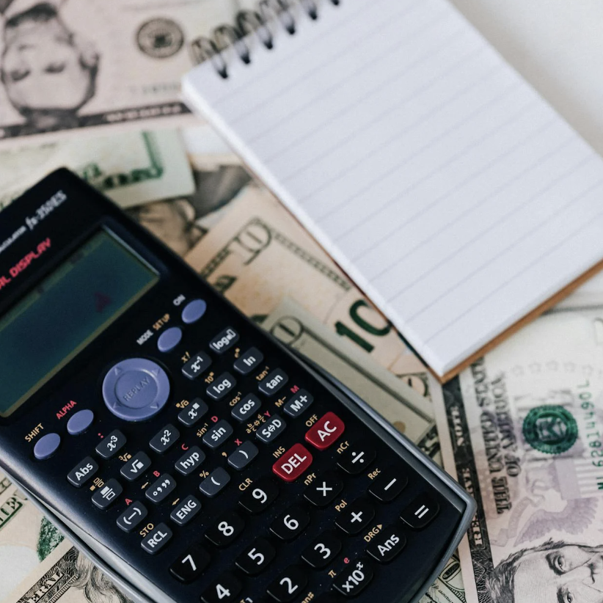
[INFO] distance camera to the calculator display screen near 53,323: 16.6 inches
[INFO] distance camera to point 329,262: 17.8 inches
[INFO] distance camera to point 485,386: 17.3 inches
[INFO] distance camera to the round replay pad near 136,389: 16.2 inches
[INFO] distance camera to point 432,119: 18.0 inches
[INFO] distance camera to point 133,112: 18.7 inches
